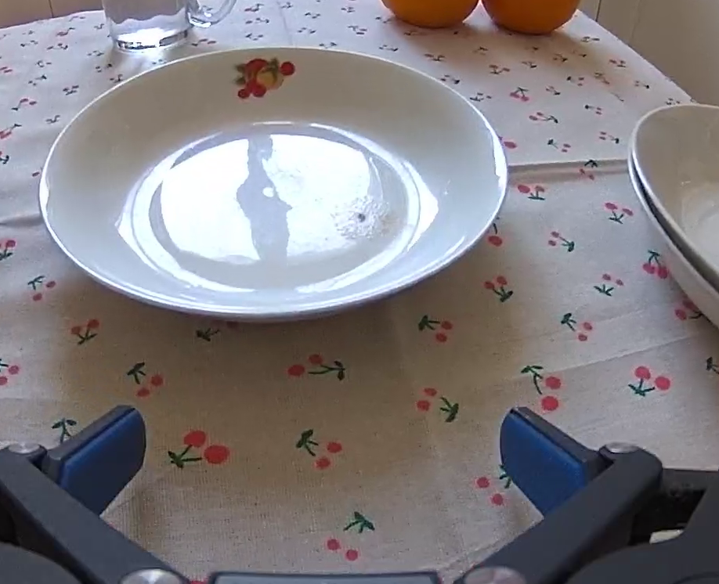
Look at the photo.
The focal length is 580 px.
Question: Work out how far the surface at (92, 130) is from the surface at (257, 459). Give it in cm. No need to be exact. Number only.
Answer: 16

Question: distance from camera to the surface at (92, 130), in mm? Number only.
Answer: 228

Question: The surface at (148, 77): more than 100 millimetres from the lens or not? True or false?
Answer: true

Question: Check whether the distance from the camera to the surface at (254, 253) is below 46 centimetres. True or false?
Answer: true

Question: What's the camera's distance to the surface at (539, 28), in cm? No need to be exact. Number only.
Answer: 41

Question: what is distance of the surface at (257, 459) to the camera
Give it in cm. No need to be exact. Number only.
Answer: 16

